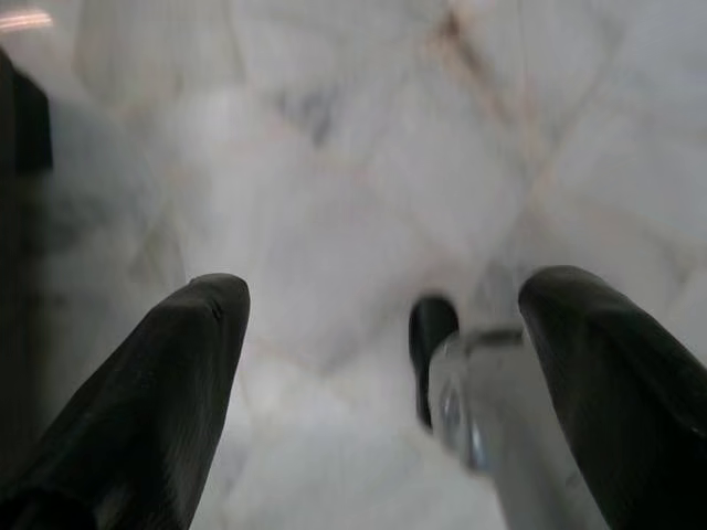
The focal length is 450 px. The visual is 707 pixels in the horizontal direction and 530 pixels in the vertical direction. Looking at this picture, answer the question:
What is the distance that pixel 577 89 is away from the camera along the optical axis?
0.639m

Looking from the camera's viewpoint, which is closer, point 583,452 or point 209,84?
point 583,452

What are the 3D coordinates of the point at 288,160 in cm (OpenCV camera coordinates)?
(-9.6, -14.8, 66.0)

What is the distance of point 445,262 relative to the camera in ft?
2.094

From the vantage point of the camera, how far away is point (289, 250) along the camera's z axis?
65.4cm

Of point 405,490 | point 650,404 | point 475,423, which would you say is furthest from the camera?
point 405,490

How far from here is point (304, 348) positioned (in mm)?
643

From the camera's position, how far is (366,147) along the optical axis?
653mm

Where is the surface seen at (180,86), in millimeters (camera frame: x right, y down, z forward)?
(-263, -265, 681)

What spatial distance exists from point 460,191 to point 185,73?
448mm

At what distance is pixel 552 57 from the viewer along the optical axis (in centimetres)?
64.2

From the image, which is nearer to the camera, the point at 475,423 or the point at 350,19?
the point at 475,423

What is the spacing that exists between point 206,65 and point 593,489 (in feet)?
2.417

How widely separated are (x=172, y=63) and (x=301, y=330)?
448 mm

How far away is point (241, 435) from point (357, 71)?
555 mm

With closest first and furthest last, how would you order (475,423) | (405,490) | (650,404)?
(650,404), (475,423), (405,490)

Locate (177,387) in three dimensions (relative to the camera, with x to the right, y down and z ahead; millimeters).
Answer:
(-25, 18, 64)

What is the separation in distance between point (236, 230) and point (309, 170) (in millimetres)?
138

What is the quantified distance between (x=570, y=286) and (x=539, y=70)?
0.659 meters

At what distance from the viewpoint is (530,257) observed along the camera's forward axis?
2.078 ft

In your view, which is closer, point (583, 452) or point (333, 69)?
point (583, 452)

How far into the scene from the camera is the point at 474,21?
2.134 feet

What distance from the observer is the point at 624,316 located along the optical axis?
0.243 ft
